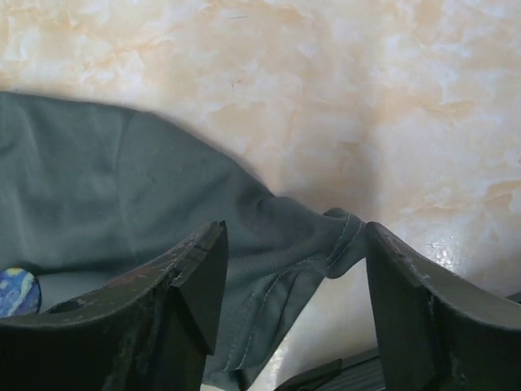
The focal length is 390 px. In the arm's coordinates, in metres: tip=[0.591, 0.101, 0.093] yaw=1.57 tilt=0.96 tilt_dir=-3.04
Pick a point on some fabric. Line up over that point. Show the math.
Fabric: at (66, 185)
Where the gripper would land: (304, 226)
Gap right in the image ~ -0.142 m
Gap up in the image ~ 0.020 m
Image right, in the arm's axes = (cos(yaw), sin(yaw)) = (cos(1.57), sin(1.57)) = (0.001, 1.000)
Image up, in the arm's axes = (-sin(yaw), cos(yaw)) = (-1.000, 0.001)
Move = gap right * image right + gap up * image up = -0.142 * (0.001, 1.000) + 0.020 * (-1.000, 0.001) = (-0.020, -0.142) m
Target = tip + move = (0.591, 0.101) + (-0.020, -0.142) = (0.571, -0.041) m
Distance to move = sqrt((-0.020)**2 + (-0.142)**2) = 0.143 m
Lined up before the move (within 0.02 m)? 0.143 >= 0.02, so no
